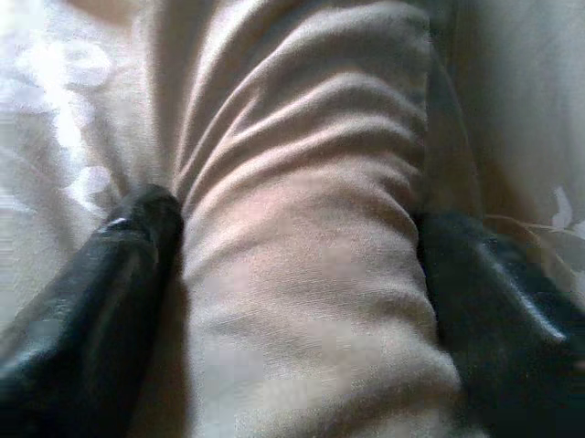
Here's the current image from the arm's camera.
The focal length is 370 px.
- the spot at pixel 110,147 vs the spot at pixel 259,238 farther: the spot at pixel 110,147
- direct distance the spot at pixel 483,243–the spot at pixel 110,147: 0.098 metres
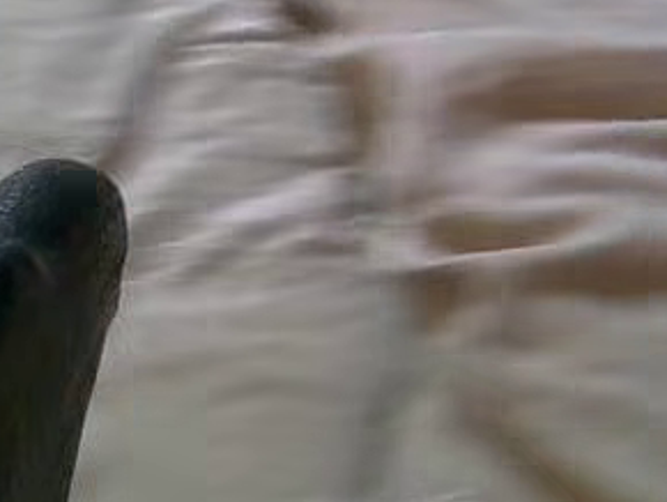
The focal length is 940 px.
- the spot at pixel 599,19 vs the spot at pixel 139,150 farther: the spot at pixel 139,150
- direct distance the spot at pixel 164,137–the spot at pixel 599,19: 0.233 metres
